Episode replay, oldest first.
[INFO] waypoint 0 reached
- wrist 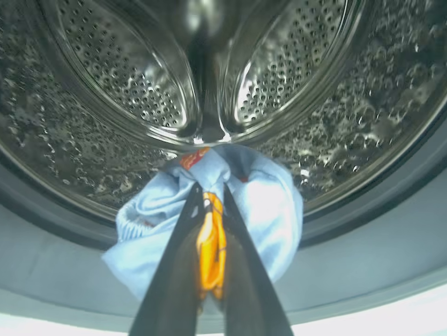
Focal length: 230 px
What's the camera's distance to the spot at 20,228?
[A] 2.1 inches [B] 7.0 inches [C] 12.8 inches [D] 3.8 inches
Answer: [B] 7.0 inches
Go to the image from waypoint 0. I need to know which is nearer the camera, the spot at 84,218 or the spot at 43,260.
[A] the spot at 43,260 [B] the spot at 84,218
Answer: [A] the spot at 43,260
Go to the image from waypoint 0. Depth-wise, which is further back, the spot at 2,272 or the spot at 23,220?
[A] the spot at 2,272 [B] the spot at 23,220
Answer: [B] the spot at 23,220
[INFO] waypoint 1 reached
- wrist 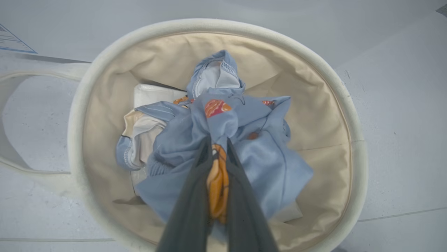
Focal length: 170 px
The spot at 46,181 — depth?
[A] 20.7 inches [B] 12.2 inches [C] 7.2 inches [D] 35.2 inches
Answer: [B] 12.2 inches
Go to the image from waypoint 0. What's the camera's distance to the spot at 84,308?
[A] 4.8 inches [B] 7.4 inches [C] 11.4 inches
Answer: [B] 7.4 inches
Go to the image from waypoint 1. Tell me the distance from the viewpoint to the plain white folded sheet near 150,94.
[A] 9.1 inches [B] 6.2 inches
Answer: [A] 9.1 inches
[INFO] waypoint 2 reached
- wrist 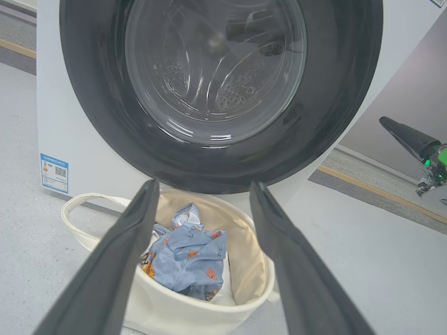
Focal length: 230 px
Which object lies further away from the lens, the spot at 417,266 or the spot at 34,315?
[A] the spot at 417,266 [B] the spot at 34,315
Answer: [A] the spot at 417,266
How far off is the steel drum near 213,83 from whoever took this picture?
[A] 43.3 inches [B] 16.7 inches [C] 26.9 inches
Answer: [B] 16.7 inches
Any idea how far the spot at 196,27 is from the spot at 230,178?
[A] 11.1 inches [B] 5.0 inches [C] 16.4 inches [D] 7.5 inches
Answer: [A] 11.1 inches
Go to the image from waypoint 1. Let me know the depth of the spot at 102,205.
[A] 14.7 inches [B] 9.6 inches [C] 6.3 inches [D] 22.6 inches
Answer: [C] 6.3 inches
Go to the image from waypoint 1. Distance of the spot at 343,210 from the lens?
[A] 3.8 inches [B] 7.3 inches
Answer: [B] 7.3 inches
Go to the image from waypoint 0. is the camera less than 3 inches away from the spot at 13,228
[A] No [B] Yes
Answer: [A] No
